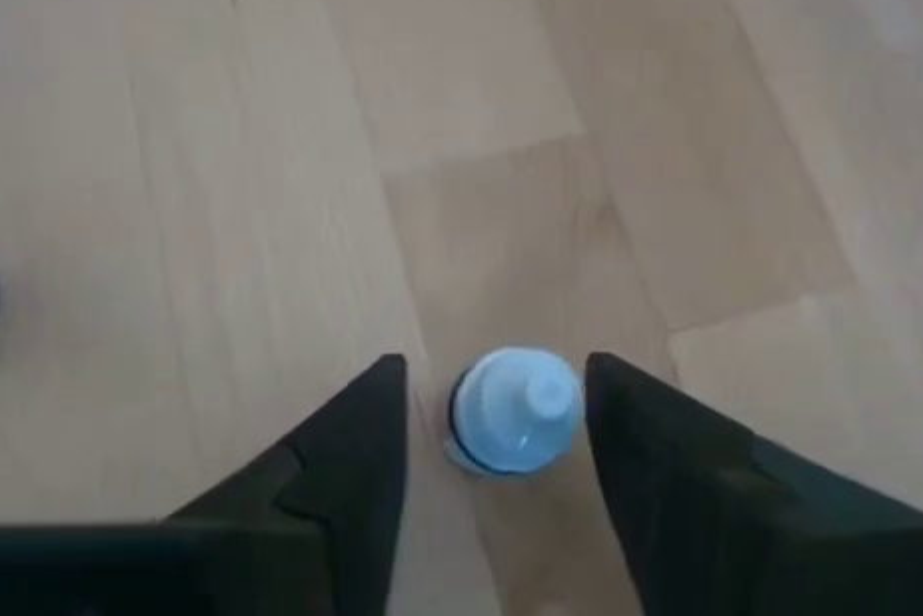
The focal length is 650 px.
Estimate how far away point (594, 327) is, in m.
0.135
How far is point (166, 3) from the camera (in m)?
0.145
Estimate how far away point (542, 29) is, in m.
0.152
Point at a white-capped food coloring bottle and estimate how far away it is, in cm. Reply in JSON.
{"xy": [512, 413], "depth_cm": 8.9}
